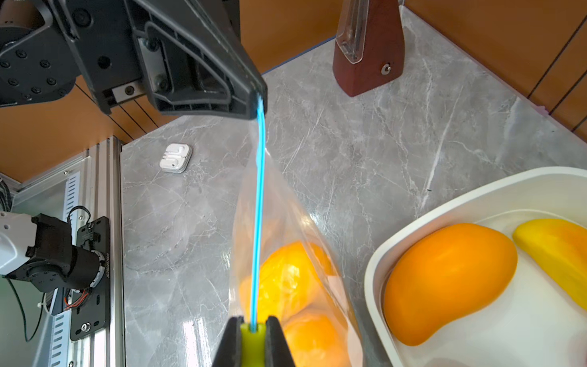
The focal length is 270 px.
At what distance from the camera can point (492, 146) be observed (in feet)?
1.462

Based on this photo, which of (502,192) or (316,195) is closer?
(502,192)

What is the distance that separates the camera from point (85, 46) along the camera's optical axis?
114 millimetres

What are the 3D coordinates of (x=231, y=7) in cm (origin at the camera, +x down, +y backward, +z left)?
(-10.5, -16.5, 4.0)

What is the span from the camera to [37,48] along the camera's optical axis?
162 millimetres

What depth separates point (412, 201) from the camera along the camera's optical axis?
0.425m

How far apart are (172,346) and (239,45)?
1.358 feet

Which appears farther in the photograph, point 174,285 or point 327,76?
point 327,76

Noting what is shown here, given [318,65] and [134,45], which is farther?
[318,65]

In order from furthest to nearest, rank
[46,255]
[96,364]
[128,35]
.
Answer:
[96,364], [46,255], [128,35]

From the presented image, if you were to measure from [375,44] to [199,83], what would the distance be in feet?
1.297

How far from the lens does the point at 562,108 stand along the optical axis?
460 mm

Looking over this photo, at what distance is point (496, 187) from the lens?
0.339m

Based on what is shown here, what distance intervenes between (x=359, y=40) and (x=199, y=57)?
0.407m

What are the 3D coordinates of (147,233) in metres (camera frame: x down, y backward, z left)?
(0.087, -0.470, 0.275)

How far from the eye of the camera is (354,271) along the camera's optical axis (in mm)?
392

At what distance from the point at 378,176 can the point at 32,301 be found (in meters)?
0.666

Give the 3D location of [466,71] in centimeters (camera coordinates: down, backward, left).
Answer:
(-18.2, -51.2, -29.3)

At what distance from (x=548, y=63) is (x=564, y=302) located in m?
0.310

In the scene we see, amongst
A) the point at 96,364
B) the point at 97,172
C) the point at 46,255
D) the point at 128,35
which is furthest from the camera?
the point at 97,172

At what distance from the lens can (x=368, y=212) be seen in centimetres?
42.7

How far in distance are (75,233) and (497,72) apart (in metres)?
0.828

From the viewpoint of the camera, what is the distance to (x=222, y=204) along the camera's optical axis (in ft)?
1.547
